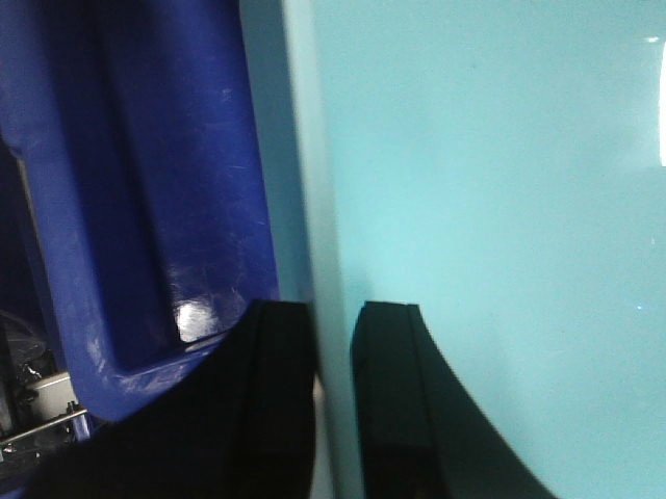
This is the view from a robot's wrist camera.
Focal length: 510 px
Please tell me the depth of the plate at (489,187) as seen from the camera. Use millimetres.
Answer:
Approx. 175 millimetres.
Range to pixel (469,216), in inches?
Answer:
Approx. 6.8 inches.
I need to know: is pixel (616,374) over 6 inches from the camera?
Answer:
Yes.
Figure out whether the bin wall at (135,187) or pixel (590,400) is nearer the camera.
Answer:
Pixel (590,400).
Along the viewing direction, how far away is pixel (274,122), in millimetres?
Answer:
Approx. 129 millimetres.
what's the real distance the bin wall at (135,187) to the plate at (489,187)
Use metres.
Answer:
Approx. 0.226 metres.
